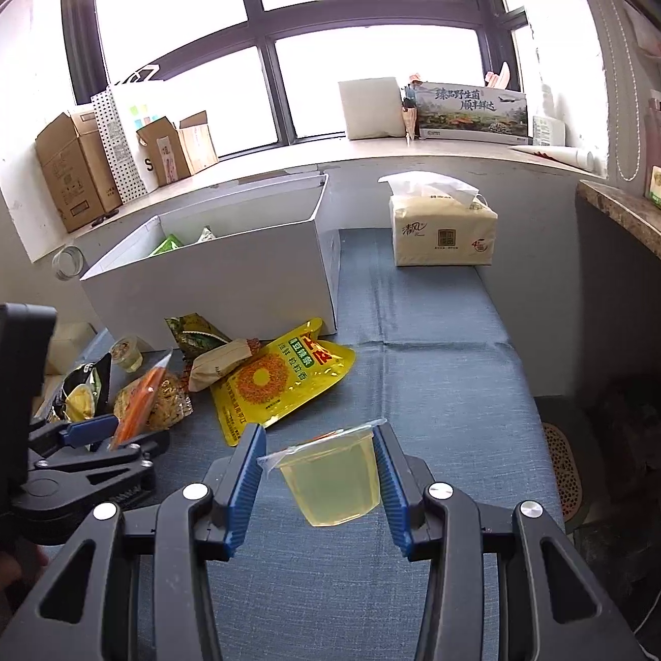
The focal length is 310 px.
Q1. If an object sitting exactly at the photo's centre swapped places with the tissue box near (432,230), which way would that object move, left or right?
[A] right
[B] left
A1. [A]

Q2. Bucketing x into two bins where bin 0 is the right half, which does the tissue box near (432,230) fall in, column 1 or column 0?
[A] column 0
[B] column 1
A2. [A]

